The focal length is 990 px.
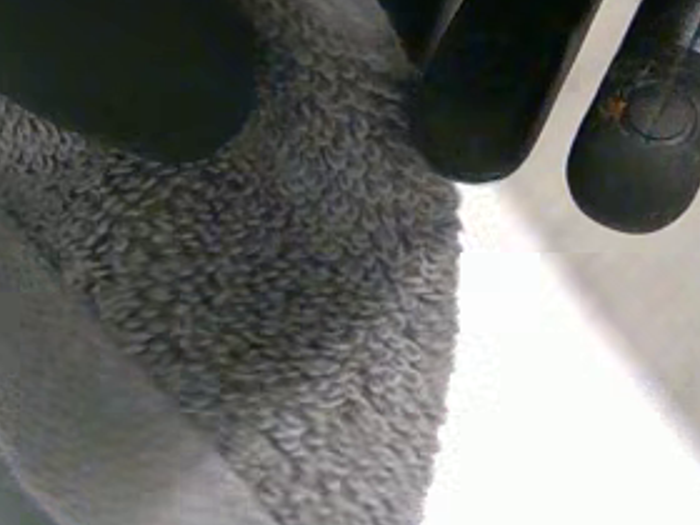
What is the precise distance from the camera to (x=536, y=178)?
0.589m

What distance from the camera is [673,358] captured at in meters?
0.582

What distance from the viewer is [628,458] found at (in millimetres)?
528

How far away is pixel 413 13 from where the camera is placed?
147 millimetres

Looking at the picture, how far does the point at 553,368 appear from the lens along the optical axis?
529 mm

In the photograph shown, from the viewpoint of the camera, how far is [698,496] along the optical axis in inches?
22.48

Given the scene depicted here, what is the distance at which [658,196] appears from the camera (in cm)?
12.2

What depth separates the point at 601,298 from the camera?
59.0 centimetres

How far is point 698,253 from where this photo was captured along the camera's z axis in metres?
0.562
